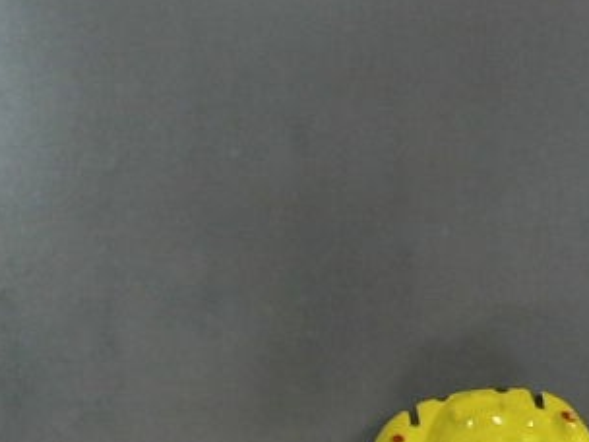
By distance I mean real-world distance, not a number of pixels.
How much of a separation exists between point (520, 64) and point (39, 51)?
0.101m

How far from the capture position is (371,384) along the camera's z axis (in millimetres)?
185

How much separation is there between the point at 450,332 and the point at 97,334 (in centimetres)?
7.3

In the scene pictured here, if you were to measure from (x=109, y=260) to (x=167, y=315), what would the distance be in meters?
0.016

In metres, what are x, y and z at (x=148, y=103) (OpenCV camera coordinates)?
(-0.030, -0.024, 0.195)

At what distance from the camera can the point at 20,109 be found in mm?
197

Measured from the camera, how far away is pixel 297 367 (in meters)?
0.186

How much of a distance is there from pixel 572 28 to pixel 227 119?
0.076 m

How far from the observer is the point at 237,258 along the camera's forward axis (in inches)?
7.48

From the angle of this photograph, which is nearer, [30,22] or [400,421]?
[400,421]

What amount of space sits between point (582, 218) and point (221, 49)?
84mm

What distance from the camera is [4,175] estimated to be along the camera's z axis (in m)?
0.195

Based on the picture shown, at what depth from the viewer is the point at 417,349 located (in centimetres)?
18.5

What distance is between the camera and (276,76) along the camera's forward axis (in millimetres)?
195

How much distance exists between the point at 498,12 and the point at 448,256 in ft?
0.176

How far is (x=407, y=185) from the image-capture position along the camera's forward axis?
0.190 m

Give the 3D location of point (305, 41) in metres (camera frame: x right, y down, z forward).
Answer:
(0.003, -0.038, 0.195)

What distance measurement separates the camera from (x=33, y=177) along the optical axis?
0.639 ft

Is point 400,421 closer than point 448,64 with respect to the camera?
Yes

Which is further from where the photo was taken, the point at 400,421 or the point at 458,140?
the point at 458,140

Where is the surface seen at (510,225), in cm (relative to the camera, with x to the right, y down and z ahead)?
(4.6, 0.1, 18.7)
